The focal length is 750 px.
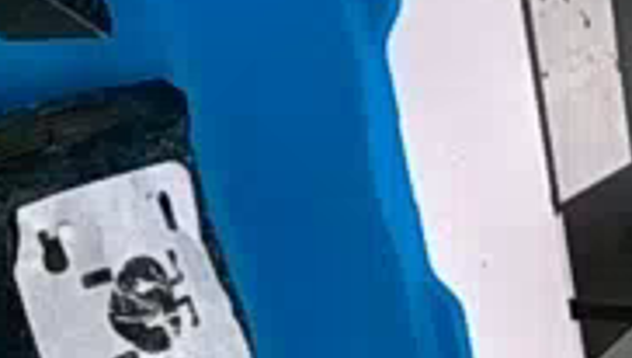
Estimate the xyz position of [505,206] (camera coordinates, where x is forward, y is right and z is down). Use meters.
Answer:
(0.372, 0.096, 0.014)

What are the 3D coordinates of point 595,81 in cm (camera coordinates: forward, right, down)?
(193.3, 73.1, -25.3)

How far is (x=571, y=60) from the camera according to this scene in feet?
6.084

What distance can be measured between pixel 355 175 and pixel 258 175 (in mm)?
40

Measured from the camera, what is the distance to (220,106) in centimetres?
25.1

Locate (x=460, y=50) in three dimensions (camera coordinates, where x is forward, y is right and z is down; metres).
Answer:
(0.351, 0.068, -0.059)

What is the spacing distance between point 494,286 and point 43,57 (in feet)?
0.748

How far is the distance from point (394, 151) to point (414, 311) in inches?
1.93

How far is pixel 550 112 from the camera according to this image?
1.785m

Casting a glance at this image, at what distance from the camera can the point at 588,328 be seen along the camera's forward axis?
6.177 ft

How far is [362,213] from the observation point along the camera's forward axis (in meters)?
0.225

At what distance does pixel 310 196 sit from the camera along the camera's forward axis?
23.7 cm

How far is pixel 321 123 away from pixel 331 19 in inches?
1.20

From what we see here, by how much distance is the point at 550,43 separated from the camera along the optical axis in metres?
1.790

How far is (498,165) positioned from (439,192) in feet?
0.158

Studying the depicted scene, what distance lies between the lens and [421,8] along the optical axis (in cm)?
33.4

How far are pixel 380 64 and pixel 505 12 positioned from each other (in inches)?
7.29

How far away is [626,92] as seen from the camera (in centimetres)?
205.4
